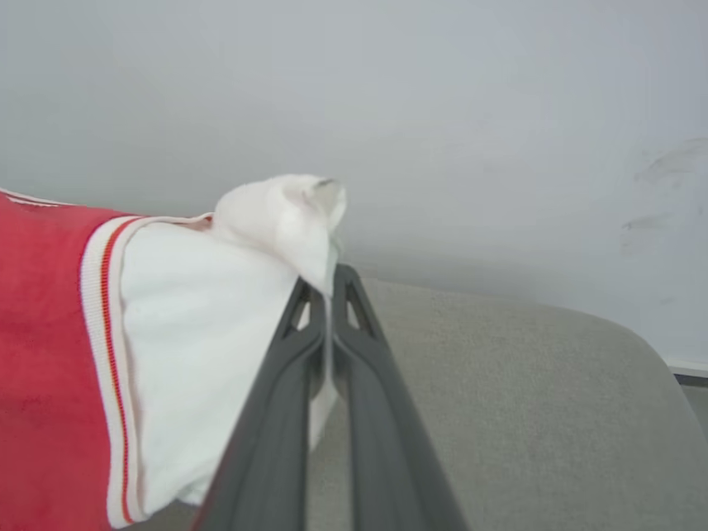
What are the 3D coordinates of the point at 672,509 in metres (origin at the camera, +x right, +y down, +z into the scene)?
(0.247, 0.190, 0.322)

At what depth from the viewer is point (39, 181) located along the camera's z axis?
58.4cm

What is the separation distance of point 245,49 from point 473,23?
0.232 metres

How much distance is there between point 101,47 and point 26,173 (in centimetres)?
28.6

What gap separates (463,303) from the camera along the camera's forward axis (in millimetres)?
446

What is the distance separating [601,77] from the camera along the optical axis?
0.407m

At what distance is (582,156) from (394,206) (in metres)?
0.223

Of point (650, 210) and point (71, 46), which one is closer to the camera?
point (71, 46)

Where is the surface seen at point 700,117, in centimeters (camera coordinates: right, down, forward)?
(35.9, -15.3, 42.6)

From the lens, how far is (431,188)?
0.522 metres

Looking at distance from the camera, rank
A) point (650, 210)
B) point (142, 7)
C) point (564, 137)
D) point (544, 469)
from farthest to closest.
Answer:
point (650, 210)
point (564, 137)
point (142, 7)
point (544, 469)

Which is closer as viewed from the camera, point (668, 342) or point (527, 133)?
point (527, 133)

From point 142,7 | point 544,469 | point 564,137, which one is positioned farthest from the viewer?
point 564,137

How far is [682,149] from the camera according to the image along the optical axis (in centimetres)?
45.2

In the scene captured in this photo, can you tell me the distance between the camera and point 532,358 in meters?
0.399

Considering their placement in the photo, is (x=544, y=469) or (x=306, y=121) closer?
(x=544, y=469)

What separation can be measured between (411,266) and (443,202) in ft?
0.420

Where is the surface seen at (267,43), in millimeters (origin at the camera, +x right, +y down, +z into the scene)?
(-91, -234, 410)

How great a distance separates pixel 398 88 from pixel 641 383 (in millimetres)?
381

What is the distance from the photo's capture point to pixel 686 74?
399 millimetres

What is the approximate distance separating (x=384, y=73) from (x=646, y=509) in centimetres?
44.8

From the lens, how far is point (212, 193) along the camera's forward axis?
56.1 cm

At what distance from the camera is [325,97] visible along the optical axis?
0.447 m
